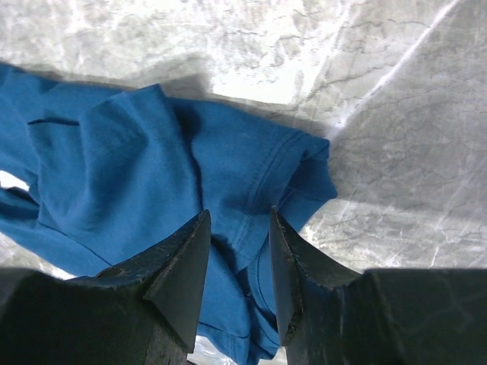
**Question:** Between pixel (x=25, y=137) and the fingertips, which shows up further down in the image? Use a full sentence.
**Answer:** In the image, the fingertips appear further down.

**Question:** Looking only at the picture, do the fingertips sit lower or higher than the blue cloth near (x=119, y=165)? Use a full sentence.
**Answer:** In the picture, the fingertips appear lower than the blue cloth near (x=119, y=165).

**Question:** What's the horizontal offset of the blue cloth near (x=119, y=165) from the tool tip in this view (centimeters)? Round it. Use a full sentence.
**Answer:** Compared with the fingertips, the blue cloth near (x=119, y=165) sits off to the side by 7 centimeters left.

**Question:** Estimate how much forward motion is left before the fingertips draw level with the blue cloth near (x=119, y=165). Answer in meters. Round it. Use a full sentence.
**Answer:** Projected onto the approach axis, the distance from the fingertips to the blue cloth near (x=119, y=165) comes to 0.03 meters.

